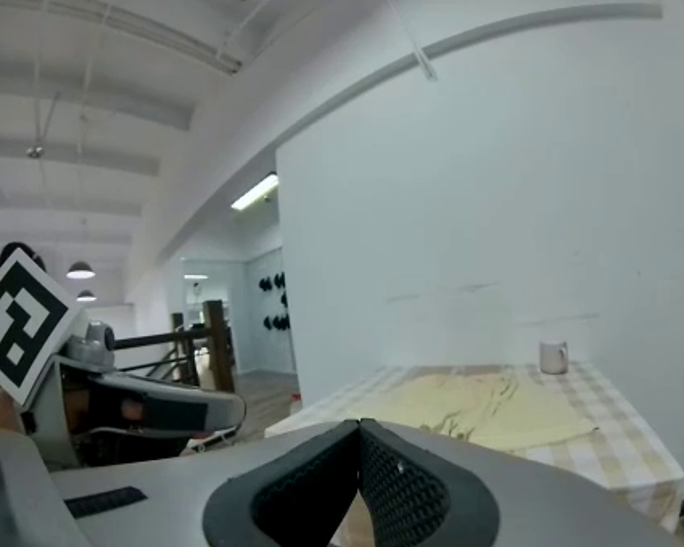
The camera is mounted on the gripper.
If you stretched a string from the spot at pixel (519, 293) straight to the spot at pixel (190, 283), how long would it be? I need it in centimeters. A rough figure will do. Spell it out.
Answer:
Five hundred three centimetres.
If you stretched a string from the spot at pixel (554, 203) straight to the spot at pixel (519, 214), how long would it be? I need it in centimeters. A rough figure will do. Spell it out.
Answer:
Thirteen centimetres.
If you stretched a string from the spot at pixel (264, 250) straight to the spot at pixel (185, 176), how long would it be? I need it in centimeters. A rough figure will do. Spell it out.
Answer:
Two hundred eleven centimetres.
